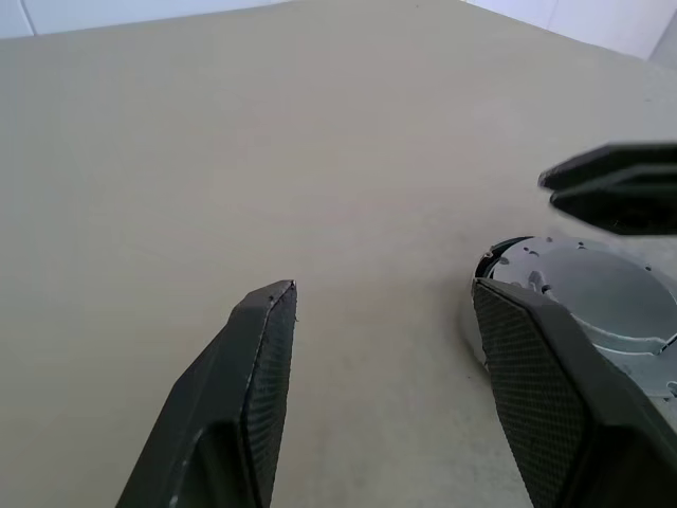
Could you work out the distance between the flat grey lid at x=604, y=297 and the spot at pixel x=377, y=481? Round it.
13 centimeters
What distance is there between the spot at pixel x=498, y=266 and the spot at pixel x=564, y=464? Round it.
15 centimeters
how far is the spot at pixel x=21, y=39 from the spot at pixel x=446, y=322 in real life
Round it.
50 centimeters
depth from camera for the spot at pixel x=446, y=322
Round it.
21 centimeters
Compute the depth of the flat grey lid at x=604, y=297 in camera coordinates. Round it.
18 centimeters
